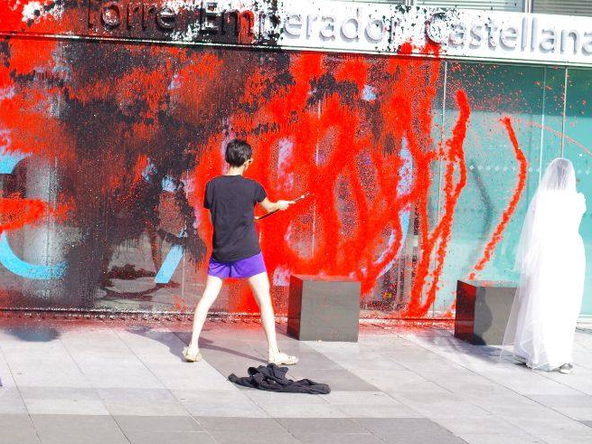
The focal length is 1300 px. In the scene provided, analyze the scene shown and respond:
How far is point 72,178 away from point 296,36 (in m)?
2.76

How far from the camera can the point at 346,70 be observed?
13735 millimetres

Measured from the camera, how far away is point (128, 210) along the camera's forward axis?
43.7 ft

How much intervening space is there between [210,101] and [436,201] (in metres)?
2.72

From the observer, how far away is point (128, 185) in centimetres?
1331

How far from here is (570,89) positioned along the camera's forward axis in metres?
14.5

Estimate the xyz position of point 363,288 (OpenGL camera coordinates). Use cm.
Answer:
(72, -70, -1393)

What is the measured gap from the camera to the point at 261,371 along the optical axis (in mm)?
10095

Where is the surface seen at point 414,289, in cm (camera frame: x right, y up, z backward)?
(127, -73, -1412)

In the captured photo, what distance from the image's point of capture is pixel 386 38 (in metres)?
13.7

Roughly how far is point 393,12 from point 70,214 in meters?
4.00

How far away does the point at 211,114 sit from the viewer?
529 inches

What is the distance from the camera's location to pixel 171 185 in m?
13.4

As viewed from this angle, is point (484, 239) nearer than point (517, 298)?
No

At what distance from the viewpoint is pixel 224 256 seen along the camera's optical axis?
423 inches

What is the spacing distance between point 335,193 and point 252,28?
6.41 ft

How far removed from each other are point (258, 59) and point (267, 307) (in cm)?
374

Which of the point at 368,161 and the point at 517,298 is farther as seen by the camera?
the point at 368,161

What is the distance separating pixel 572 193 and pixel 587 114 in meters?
3.28

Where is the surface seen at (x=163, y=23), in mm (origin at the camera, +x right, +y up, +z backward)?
(-1354, 2018, -13163)
